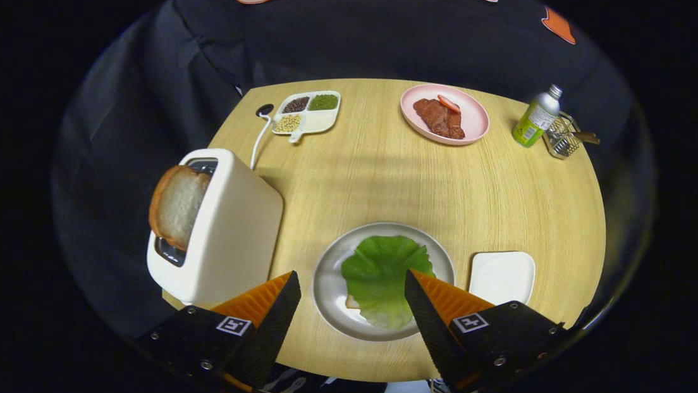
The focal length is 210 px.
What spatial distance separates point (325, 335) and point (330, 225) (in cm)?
20.4

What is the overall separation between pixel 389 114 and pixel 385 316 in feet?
1.456

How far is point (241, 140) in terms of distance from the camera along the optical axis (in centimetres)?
45.8

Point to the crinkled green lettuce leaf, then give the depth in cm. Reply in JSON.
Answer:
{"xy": [385, 276], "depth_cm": 25.0}

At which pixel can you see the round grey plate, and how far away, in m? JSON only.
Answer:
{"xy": [328, 276], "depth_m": 0.273}

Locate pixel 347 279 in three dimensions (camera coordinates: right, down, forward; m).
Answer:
(-0.003, 0.130, 0.264)

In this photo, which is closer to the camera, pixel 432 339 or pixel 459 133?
pixel 432 339

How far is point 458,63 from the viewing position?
1.385 ft

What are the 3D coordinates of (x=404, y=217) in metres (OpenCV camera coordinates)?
(0.087, 0.038, 0.314)

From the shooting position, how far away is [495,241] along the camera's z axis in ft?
0.882

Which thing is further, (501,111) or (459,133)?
(501,111)

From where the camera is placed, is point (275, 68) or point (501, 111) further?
point (275, 68)

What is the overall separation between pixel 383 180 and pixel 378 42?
0.496 metres

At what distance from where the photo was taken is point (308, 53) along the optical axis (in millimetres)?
550

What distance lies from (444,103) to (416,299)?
425 millimetres

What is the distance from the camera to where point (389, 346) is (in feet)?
0.728

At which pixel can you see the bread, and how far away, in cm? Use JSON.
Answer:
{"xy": [353, 301], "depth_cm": 24.9}

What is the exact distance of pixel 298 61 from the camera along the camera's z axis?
1.957ft

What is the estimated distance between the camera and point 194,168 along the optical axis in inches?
8.61

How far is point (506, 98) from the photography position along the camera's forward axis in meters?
0.433
